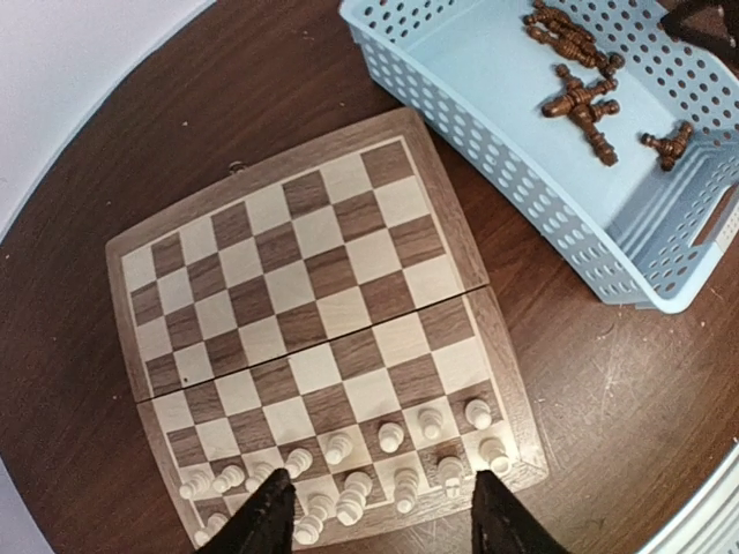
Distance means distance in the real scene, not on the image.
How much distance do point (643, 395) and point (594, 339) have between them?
66mm

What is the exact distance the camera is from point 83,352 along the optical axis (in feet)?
1.004

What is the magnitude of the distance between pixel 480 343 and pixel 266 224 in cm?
17.0

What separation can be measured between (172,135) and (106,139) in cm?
10.1

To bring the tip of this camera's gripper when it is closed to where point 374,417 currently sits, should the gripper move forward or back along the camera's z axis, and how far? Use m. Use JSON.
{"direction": "forward", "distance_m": 0.154}

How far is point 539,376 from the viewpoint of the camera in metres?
0.261

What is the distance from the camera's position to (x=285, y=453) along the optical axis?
251mm

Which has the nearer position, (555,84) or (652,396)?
(652,396)

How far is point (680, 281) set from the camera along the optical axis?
183 mm

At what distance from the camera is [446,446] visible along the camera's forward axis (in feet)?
0.788

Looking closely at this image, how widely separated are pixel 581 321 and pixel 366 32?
0.826ft

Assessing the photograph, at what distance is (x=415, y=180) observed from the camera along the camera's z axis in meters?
0.260

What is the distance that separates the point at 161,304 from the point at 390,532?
25.2 centimetres

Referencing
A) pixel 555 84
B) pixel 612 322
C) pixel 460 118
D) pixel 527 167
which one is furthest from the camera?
pixel 555 84

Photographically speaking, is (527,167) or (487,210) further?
(487,210)

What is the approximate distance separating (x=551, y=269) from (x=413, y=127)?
0.145m

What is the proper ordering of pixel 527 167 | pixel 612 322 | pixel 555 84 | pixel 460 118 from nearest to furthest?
pixel 527 167, pixel 460 118, pixel 612 322, pixel 555 84

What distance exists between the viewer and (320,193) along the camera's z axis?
0.267 meters

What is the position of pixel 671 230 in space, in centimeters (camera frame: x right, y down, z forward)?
(22.7, -4.5, 24.2)

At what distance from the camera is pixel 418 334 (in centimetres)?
24.9

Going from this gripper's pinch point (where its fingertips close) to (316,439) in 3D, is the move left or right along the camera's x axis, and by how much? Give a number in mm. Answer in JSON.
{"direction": "left", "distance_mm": 44}

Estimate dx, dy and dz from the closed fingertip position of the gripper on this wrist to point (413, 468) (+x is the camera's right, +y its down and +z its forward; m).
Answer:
(0.022, 0.067, 0.148)

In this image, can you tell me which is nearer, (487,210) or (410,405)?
(410,405)

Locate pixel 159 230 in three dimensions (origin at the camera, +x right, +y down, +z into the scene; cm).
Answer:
(-17.9, -4.7, 28.0)

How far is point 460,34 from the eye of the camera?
0.959 ft

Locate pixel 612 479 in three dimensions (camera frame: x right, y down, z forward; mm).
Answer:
(184, 151, 245)

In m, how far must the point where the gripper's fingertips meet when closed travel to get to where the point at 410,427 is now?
0.156
